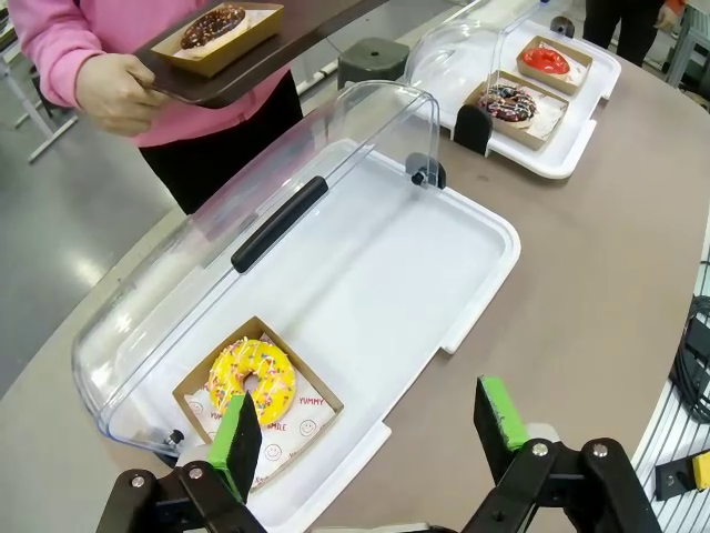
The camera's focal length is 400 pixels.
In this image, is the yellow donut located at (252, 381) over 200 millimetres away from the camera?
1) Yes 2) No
1
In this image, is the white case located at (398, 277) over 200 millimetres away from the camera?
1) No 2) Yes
2
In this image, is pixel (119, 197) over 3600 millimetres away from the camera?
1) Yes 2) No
2
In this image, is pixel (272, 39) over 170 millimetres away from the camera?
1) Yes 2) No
1
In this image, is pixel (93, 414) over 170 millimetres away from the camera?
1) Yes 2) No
1
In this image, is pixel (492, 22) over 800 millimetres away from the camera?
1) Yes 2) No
2
